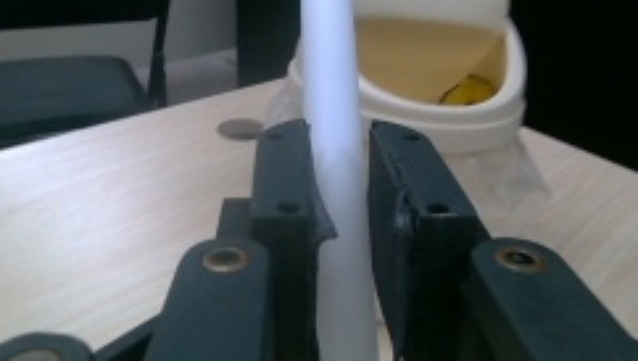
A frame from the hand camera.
what is distance of the stick at (336, 119) to the camera
10.7 centimeters

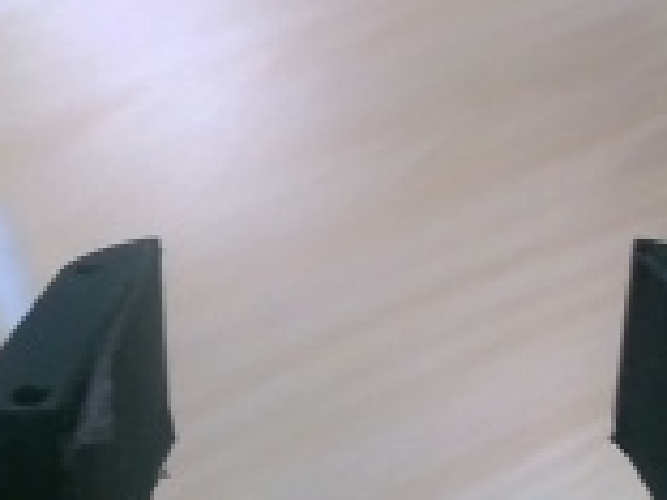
what is distance of the stick at (6, 271) to the camera
26.5 centimeters

